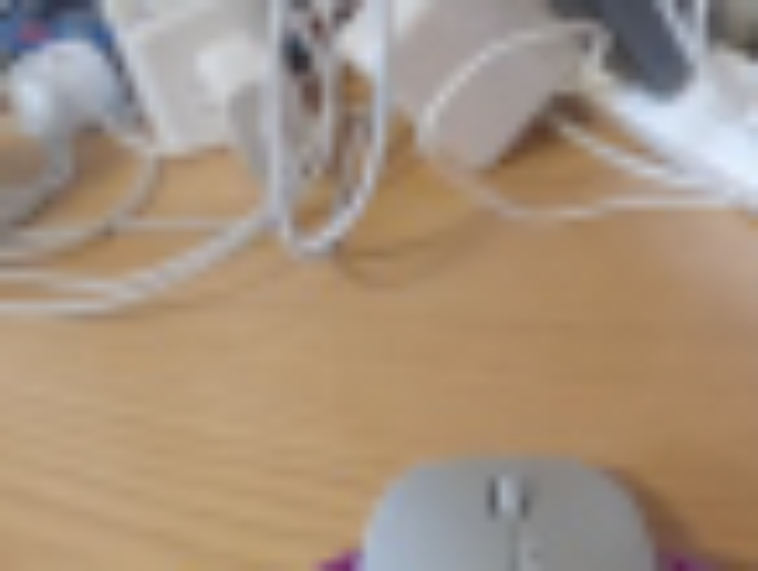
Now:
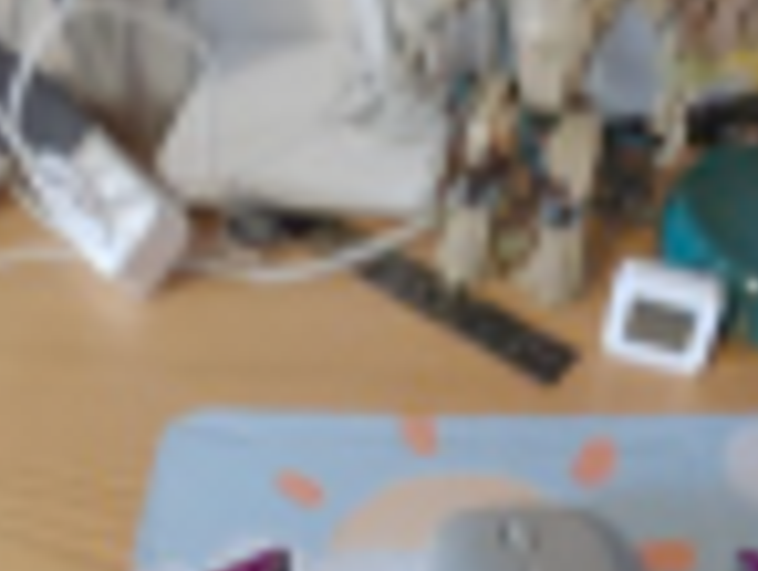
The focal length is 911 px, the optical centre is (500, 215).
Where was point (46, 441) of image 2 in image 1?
out of view
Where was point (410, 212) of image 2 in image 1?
out of view
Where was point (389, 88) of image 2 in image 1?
out of view
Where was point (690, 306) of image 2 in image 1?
out of view
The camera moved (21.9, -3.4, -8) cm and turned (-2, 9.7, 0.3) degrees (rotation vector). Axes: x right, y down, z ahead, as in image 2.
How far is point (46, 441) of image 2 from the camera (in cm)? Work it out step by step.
Same point in image 1: out of view, so can't triangulate
Depth by eye ≈ 32.3 cm
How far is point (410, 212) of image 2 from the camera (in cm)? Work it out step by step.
Same point in image 1: out of view, so can't triangulate
Depth by eye ≈ 42.7 cm
